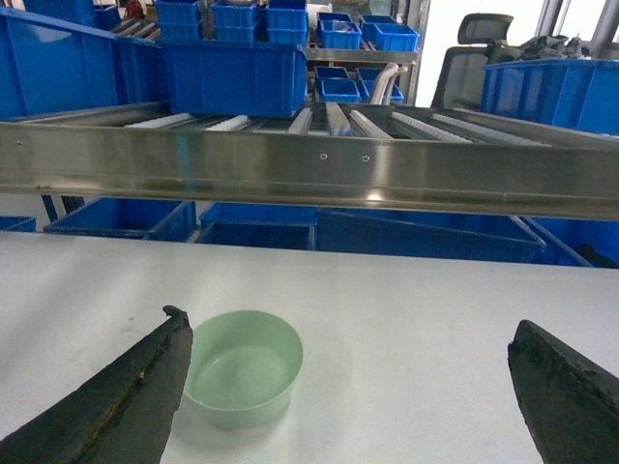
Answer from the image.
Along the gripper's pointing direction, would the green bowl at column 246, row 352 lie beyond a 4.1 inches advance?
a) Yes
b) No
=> a) Yes
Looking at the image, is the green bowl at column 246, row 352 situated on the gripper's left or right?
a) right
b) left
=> b) left
